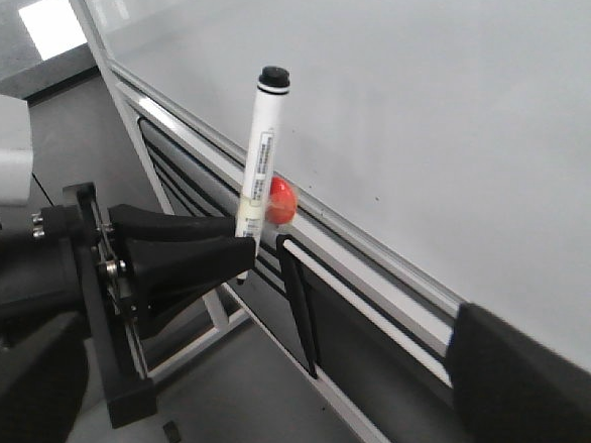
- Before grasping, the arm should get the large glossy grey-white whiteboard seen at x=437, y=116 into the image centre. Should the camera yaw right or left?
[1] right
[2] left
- [1]
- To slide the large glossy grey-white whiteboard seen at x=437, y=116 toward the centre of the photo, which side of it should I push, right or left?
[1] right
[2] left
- [1]
